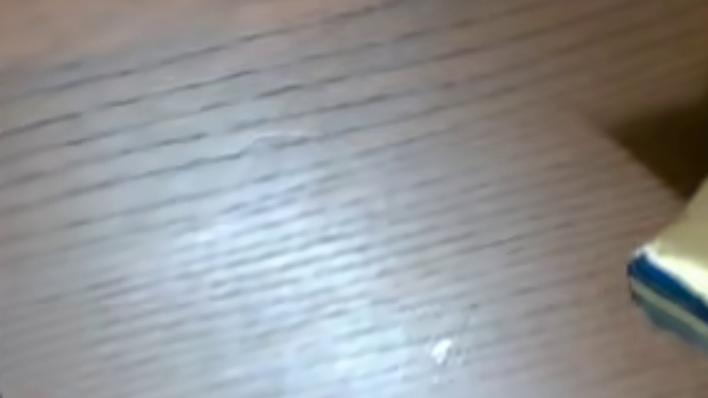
the surface at (464, 327) z distance from camera: 19 cm
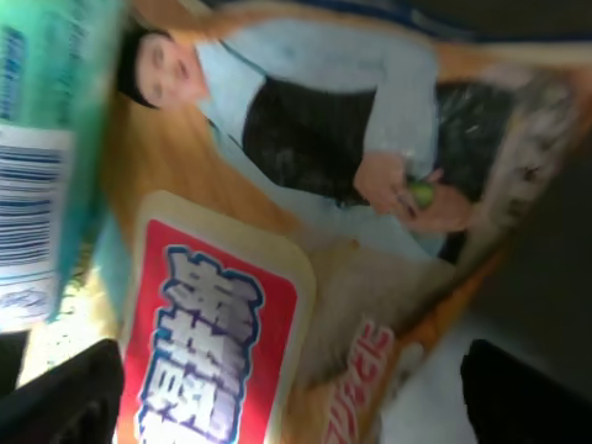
the surface at (437, 415) z distance from camera: 12 cm
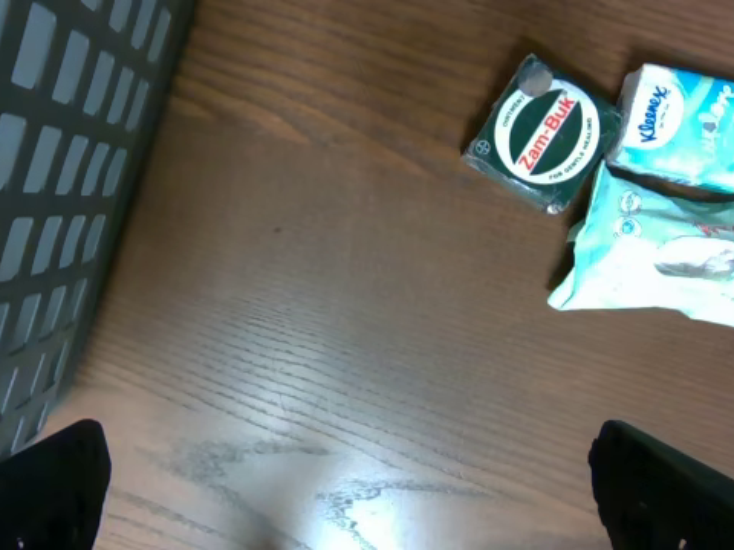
the surface at (2, 113) z distance from camera: 15 cm
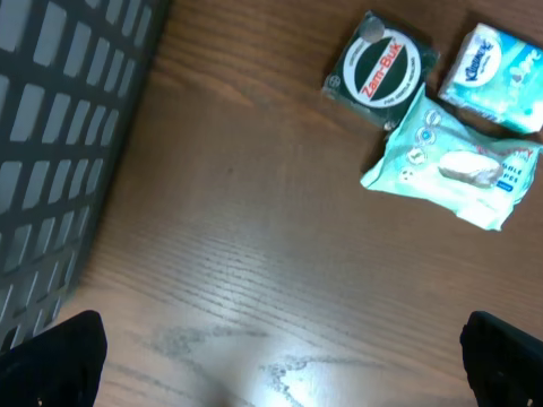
the round dark green tin at pixel (381, 69) z distance from camera: 26 cm
